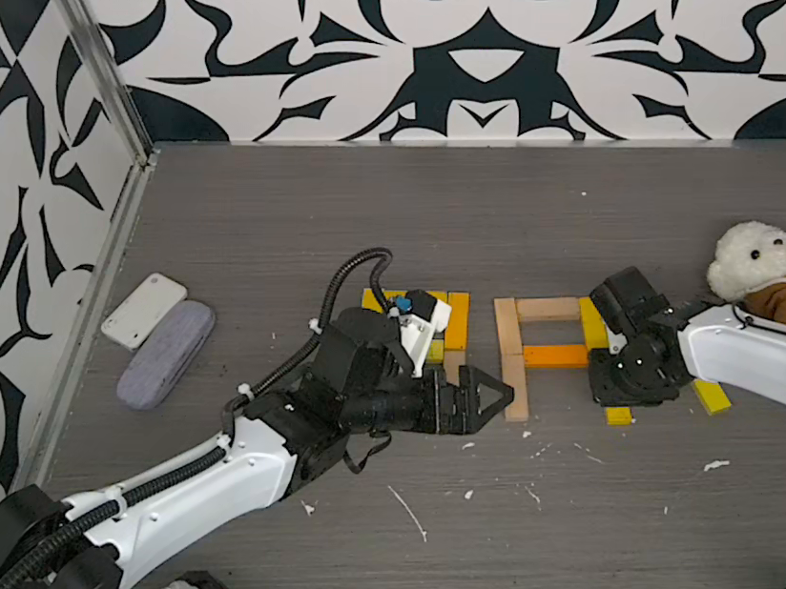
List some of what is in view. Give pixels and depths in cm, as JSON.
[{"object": "purple grey pouch", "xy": [154, 369], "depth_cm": 93.4}, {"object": "white small device", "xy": [134, 321], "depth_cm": 98.6}]
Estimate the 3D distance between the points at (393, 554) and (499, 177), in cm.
63.0
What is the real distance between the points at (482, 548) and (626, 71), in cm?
74.8
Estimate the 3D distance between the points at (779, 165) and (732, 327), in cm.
69.8
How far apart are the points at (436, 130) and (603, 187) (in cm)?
30.2
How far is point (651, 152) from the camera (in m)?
1.246
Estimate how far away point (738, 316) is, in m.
0.655
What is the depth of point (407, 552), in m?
0.830
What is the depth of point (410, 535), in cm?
84.1
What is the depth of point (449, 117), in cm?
123.0
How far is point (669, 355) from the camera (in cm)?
69.8
